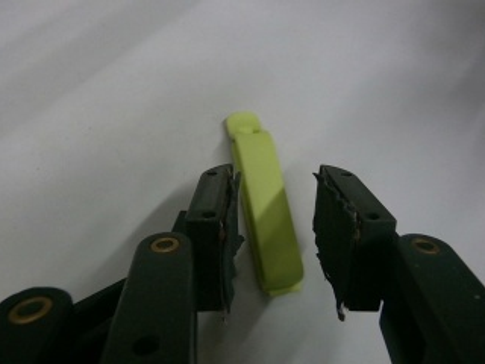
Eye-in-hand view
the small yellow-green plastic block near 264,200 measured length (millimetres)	67
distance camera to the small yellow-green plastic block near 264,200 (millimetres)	107
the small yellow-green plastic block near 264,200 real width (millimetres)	14
